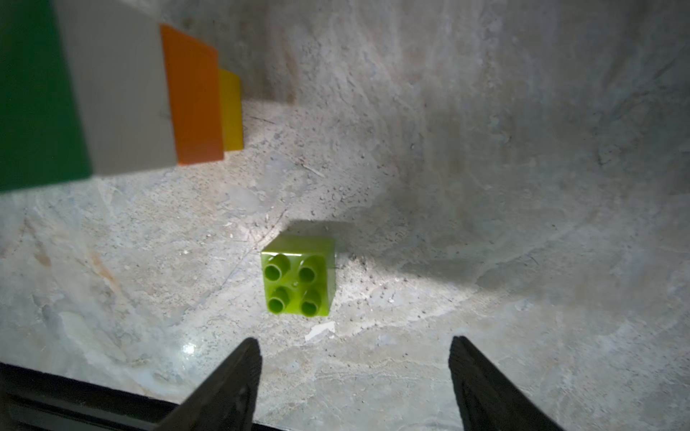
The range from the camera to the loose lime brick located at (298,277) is 11.0 centimetres.
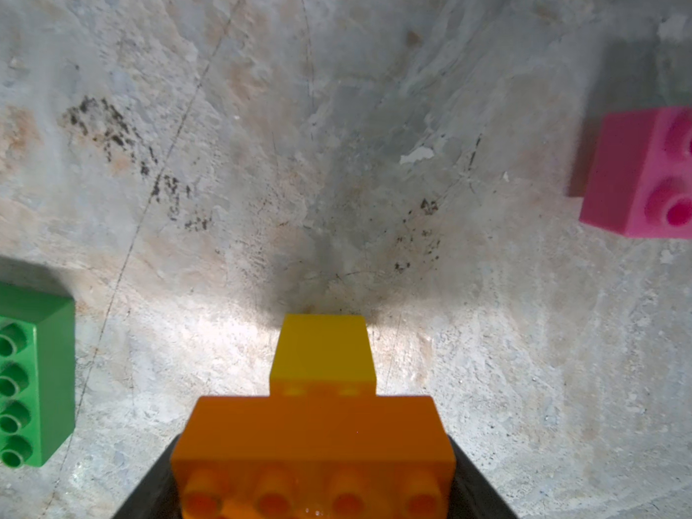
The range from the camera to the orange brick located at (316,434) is 7.6 centimetres.
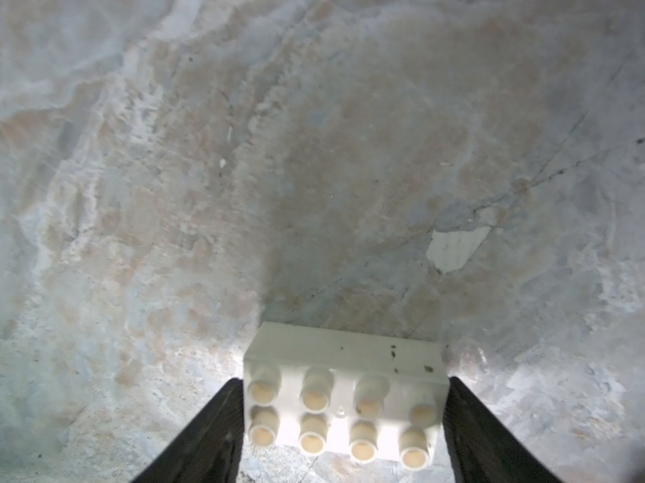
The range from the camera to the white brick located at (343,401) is 8.5 centimetres.
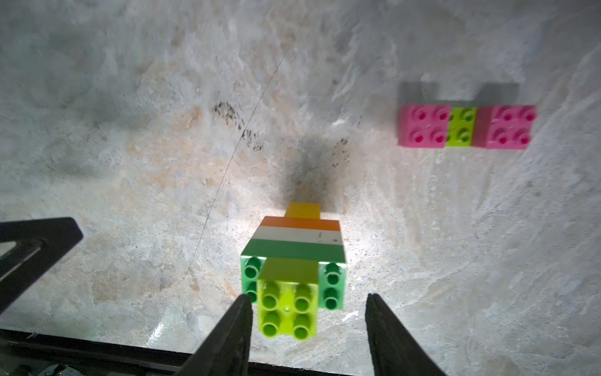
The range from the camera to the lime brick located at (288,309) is 11.1 centimetres.
